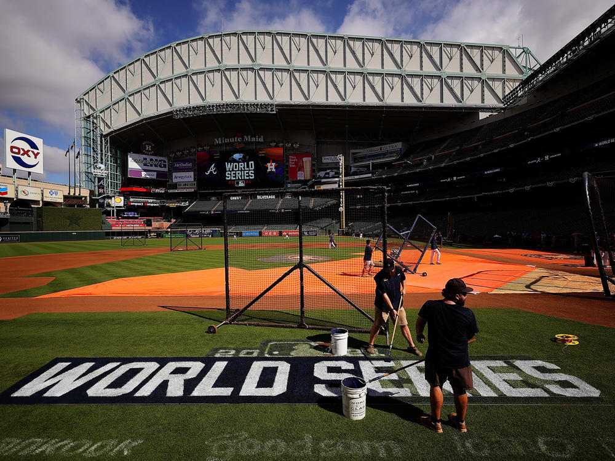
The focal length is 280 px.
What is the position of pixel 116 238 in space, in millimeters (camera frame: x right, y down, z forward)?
(-35813, 1442, 53438)

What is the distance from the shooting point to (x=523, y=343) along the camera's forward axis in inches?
246

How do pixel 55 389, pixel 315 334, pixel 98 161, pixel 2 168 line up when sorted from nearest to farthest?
pixel 55 389
pixel 315 334
pixel 2 168
pixel 98 161

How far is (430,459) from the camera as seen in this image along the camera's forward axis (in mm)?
3240

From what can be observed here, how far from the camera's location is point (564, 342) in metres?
6.25

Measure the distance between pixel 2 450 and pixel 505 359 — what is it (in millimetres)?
7810

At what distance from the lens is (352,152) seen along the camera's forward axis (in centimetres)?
6419

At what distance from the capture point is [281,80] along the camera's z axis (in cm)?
5734

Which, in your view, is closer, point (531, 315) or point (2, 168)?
point (531, 315)

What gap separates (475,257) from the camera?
70.4ft

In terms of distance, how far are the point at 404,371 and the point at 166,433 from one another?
13.0ft

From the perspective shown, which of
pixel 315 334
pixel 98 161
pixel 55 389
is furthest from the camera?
pixel 98 161

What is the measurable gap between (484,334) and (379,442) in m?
4.65

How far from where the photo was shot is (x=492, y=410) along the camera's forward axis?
4.07 metres

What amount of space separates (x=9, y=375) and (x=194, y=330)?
332 centimetres

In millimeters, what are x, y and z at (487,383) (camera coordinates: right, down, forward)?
(2984, 2535, 4727)

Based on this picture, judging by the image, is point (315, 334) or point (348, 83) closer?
point (315, 334)

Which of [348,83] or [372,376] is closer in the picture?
[372,376]

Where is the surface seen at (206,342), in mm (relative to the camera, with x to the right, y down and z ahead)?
(-2347, 2603, 6609)

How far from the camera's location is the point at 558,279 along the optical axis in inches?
509

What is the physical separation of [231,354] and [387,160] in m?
60.4

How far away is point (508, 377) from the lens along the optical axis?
4.89 metres

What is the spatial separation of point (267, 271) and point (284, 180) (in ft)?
163
